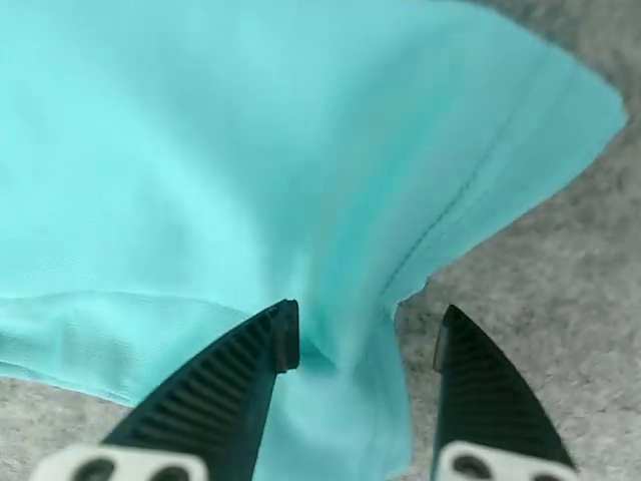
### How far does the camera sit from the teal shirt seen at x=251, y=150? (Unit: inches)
4.7 inches

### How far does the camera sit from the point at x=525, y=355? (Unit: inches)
6.0 inches

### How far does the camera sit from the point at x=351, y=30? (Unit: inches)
4.0 inches

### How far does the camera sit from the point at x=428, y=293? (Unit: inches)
5.4 inches

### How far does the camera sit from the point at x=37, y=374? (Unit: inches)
6.4 inches

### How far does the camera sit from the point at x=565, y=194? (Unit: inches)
4.6 inches

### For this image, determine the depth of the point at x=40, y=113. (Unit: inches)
4.8 inches

